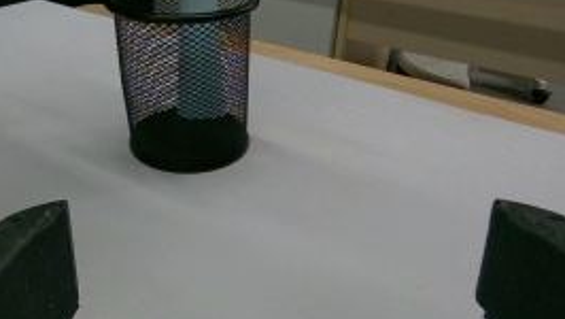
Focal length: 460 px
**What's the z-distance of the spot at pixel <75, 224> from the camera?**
240 millimetres

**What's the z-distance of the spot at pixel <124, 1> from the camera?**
280 millimetres

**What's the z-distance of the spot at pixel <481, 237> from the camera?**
261 millimetres

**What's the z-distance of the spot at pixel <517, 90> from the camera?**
2047 millimetres

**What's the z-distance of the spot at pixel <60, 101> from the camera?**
364 millimetres

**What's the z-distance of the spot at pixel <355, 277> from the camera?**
226 millimetres

